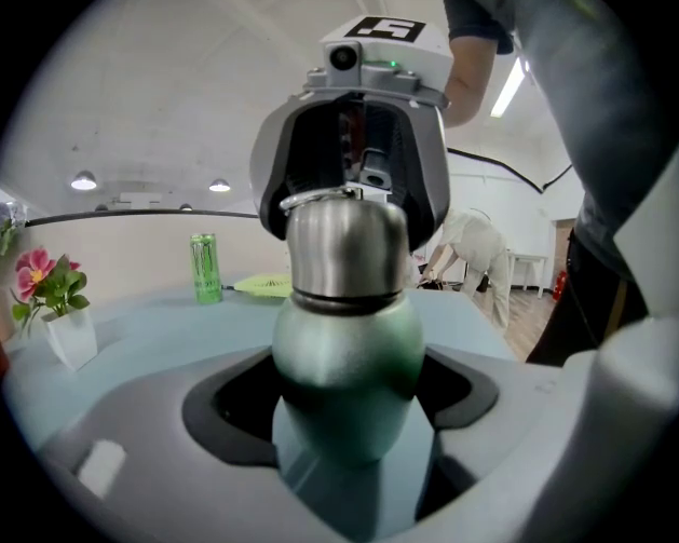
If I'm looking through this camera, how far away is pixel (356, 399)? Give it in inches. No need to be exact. Approx. 3 in.
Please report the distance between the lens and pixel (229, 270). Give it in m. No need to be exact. Approx. 0.63 m.
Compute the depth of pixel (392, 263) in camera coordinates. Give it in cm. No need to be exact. Approx. 7 cm.
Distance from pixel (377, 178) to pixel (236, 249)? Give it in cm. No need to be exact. Approx. 72 cm.
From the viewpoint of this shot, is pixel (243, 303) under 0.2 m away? No.
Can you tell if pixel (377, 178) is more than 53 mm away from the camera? Yes.
